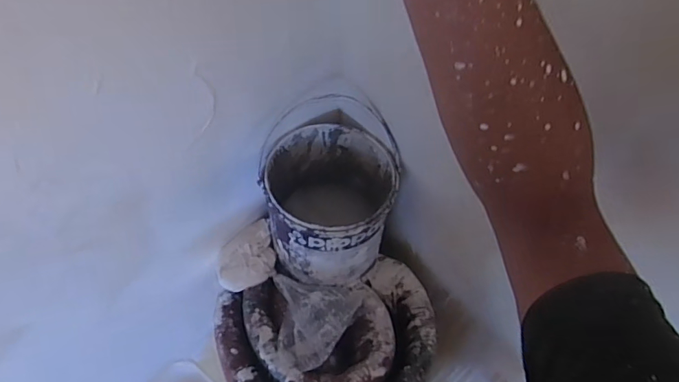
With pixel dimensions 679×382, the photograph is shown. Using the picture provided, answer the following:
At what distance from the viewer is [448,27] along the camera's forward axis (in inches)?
9.80

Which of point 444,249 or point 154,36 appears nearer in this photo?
point 154,36

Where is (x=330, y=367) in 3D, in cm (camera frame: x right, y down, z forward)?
(-1.3, 25.9, 69.7)

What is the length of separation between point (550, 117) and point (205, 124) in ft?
1.30

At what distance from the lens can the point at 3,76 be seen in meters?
0.38

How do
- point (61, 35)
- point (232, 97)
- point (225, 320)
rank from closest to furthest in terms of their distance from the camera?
point (61, 35), point (232, 97), point (225, 320)

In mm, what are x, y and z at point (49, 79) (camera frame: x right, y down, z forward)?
(-249, -96, 405)

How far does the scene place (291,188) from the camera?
2.415 ft

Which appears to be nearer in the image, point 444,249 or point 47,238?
point 47,238

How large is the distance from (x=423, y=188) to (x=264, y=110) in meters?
0.24

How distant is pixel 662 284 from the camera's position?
43.6 centimetres

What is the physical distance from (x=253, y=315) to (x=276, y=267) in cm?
8.1

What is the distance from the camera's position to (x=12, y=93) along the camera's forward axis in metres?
0.39

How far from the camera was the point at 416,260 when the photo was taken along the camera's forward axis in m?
0.79

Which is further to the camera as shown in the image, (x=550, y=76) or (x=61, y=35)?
(x=61, y=35)

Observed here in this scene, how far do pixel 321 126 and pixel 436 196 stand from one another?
0.634 ft

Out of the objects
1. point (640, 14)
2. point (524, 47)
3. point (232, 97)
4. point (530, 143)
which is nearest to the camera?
point (524, 47)

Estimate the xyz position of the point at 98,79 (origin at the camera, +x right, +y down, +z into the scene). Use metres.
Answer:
(-0.221, -0.103, 0.435)

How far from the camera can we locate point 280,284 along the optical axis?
2.385ft

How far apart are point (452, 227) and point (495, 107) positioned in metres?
0.41

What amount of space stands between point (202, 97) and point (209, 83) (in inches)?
0.74

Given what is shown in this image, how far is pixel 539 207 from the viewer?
0.30 meters

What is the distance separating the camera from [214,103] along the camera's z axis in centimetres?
54.8
